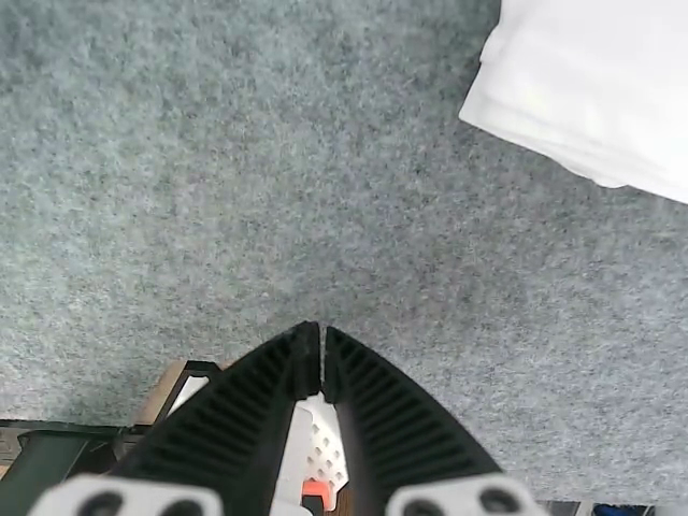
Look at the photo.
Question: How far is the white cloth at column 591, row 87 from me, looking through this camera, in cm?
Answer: 14.1 cm

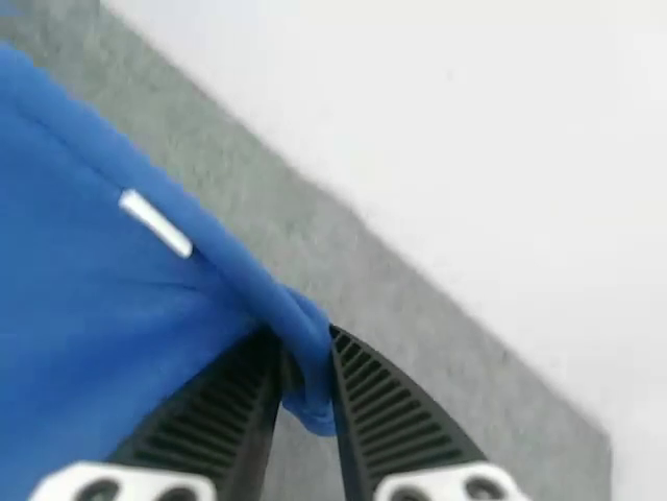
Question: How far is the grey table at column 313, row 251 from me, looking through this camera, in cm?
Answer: 34.2 cm

